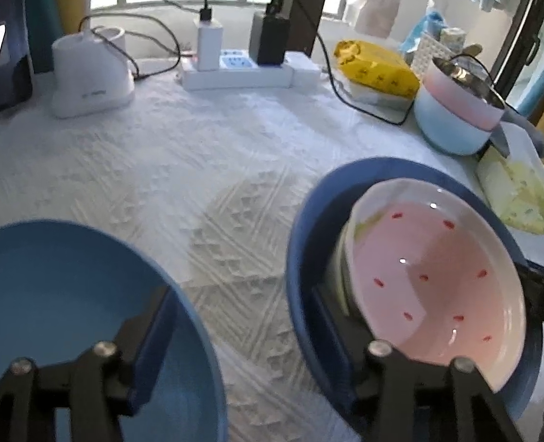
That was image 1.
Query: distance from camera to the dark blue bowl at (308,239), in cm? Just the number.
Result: 13.3
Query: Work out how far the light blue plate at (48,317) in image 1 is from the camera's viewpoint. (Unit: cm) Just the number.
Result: 13.4
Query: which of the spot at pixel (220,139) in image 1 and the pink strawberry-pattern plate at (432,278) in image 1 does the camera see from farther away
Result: spot at pixel (220,139) in image 1
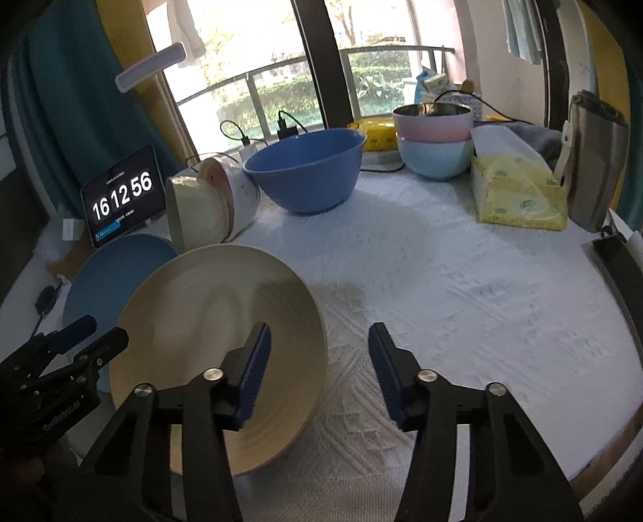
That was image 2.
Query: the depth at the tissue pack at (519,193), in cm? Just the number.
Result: 19.4
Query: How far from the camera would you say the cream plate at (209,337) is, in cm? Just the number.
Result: 19.5
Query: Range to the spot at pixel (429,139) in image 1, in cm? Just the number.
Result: 34.6
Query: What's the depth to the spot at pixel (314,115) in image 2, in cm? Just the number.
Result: 176.6
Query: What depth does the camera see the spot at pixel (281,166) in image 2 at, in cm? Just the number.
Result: 35.5
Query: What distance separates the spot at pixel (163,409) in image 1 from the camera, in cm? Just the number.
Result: 12.1
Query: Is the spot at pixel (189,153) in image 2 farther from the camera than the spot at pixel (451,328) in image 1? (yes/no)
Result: Yes
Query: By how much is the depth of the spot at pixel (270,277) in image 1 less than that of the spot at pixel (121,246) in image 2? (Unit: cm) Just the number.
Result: 4.5
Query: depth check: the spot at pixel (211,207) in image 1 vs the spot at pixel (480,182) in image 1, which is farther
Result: spot at pixel (480,182) in image 1
